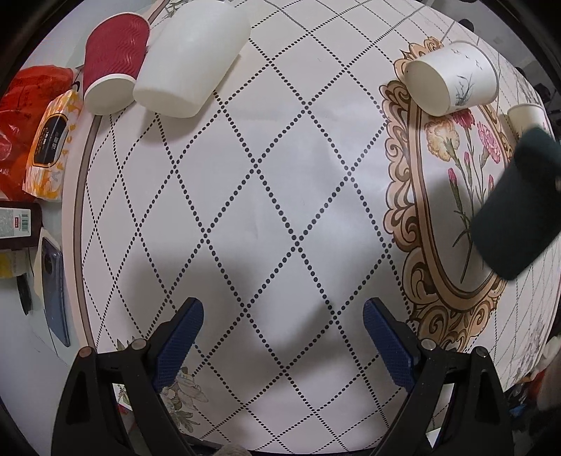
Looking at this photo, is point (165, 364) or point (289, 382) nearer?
point (165, 364)

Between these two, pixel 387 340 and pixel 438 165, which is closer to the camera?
pixel 387 340

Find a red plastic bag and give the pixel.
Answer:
[21,116]

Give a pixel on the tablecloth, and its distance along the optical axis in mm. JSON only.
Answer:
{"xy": [281, 196], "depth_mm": 149}

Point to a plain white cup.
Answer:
[191, 58]

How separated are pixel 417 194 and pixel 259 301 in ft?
0.48

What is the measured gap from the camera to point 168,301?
0.514 feet

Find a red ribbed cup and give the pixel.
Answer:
(114, 61)

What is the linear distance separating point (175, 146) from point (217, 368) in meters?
0.19

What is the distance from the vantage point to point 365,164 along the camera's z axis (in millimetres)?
145

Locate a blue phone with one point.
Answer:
(56, 291)

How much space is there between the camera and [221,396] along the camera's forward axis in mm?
158

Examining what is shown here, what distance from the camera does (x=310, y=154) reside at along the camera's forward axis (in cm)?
14.7

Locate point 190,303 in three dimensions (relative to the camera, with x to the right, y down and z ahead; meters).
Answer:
(-0.047, 0.034, 0.101)

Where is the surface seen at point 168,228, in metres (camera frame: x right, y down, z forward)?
(-0.090, -0.008, 0.154)

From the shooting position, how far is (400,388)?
15.0cm

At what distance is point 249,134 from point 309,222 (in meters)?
0.08

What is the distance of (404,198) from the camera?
0.473 ft

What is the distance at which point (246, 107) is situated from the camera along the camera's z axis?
148mm

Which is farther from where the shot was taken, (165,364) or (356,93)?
(356,93)

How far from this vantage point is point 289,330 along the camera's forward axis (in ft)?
0.50

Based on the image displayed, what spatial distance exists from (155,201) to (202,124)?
0.07 m

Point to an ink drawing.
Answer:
(463, 93)
